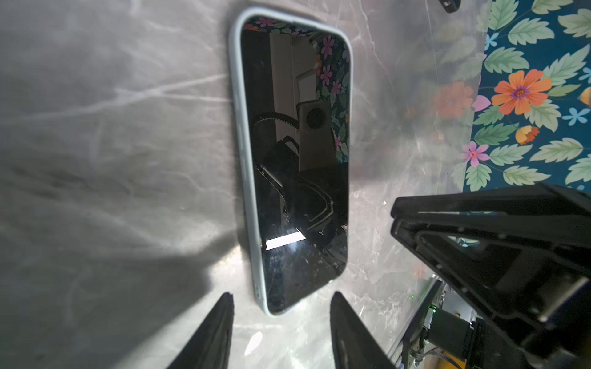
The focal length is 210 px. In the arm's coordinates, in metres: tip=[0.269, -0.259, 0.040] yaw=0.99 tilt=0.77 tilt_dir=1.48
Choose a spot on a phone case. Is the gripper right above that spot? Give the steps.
Phone case: pixel (246, 160)
Where the gripper would land: (247, 277)
Error right in the image: about -0.003 m
Error up in the image: about 0.061 m
Image right, in the arm's axes = (cos(yaw), sin(yaw)) = (cos(0.99), sin(0.99)) = (0.549, 0.836)
Image up, in the arm's axes = (-sin(yaw), cos(yaw)) = (-0.836, 0.549)
Move = error right * image right + error up * image up = -0.003 * (0.549, 0.836) + 0.061 * (-0.836, 0.549) = (-0.053, 0.031) m
Goal = tip + move = (0.269, -0.259) + (-0.053, 0.031) = (0.216, -0.228) m
Distance to move = sqrt((-0.053)^2 + 0.031^2) = 0.061 m
Lined up (within 0.02 m)? 0.061 >= 0.02, so no
